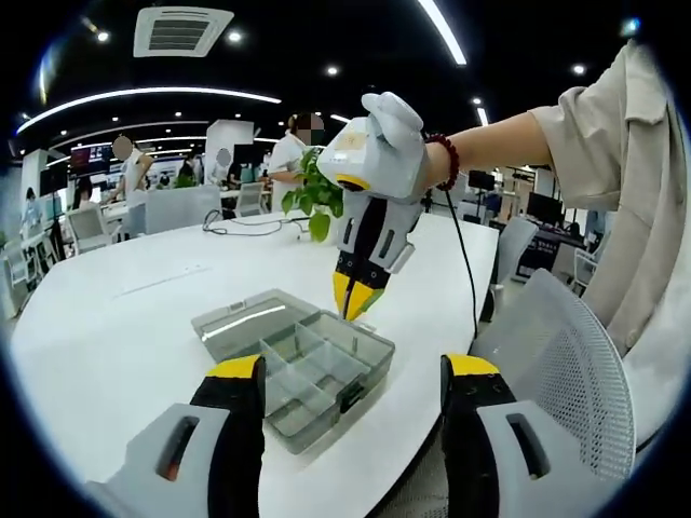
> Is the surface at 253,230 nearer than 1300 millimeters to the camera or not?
yes
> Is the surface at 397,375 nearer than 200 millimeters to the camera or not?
no
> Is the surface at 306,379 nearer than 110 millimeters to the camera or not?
no
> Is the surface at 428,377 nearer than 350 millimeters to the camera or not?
yes
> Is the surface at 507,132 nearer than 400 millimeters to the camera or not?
yes
